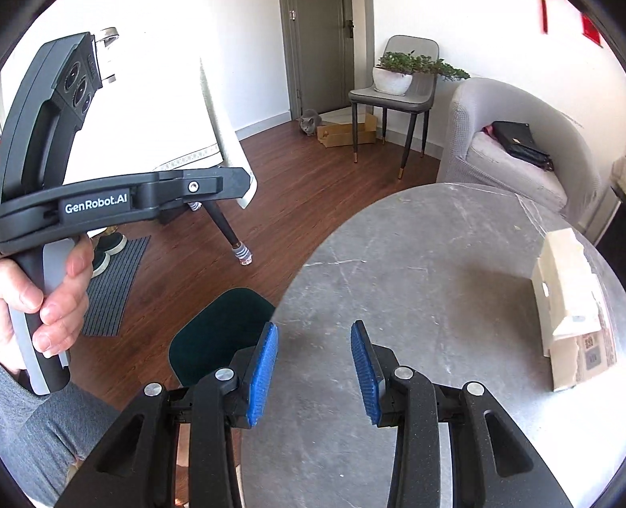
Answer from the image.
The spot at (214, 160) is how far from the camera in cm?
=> 50.0 cm.
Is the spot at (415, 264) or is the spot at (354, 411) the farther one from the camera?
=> The spot at (415, 264).
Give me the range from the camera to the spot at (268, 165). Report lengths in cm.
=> 143.2 cm.
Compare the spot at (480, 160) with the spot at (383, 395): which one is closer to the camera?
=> The spot at (383, 395).
